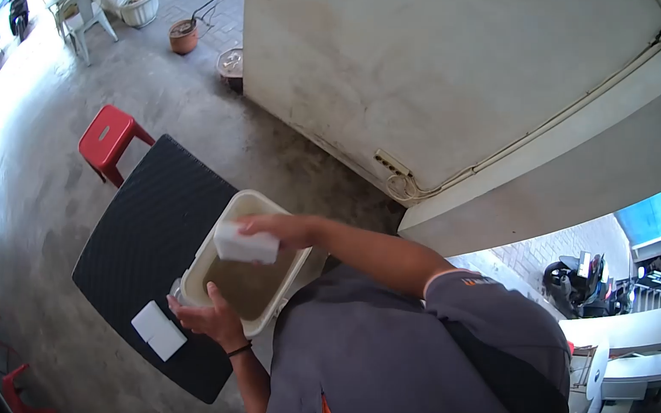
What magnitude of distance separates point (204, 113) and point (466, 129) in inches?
62.52

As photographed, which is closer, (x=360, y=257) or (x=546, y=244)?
(x=360, y=257)

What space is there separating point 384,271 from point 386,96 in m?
0.86

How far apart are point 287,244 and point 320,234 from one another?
6.4 cm

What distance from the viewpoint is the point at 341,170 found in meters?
1.70

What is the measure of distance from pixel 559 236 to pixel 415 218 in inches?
119.56

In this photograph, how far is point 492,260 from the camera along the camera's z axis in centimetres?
200.1

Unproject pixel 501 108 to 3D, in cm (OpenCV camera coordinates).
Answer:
(61.3, -35.0, 75.5)

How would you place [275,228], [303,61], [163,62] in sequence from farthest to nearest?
[163,62] > [303,61] > [275,228]

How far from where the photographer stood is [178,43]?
1.51m

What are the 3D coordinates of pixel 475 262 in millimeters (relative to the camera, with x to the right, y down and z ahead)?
(1177, 473, 1894)

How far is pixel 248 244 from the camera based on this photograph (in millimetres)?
386

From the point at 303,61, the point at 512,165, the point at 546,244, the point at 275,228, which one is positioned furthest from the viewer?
the point at 546,244

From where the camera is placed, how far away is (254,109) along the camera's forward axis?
1.69 metres

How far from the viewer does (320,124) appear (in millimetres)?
1473

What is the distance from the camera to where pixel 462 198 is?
3.433ft

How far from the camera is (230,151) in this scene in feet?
5.04

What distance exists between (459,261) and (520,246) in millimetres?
1319

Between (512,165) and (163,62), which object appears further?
(163,62)

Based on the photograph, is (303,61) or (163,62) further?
(163,62)

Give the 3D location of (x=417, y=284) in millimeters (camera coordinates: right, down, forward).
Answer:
(136, 124, 391)

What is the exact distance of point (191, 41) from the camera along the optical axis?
1.50 meters

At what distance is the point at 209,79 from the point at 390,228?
1676 millimetres
